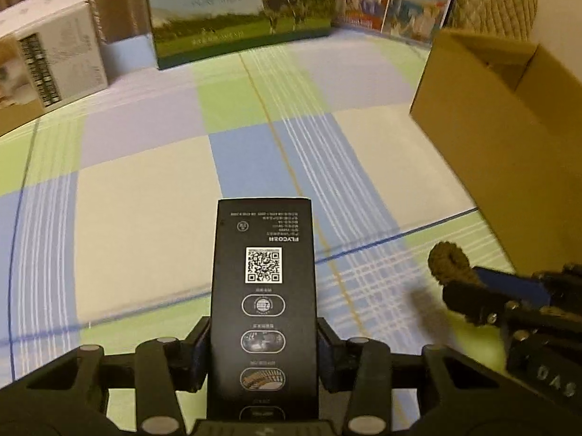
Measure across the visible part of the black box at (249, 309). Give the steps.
Real span ≈ 4.1 cm
Opposite edges: (211, 309), (316, 309)
Span in the image = 316 - 211 = 105 px
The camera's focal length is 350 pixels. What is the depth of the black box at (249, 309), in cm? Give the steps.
Depth = focal length * real span / span in the image = 350 * 4.1 / 105 = 13.7 cm
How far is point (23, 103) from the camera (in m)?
0.352
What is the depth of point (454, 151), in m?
0.346
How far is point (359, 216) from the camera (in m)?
0.323
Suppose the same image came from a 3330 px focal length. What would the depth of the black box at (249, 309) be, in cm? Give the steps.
Depth = focal length * real span / span in the image = 3330 * 4.1 / 105 = 130.0 cm
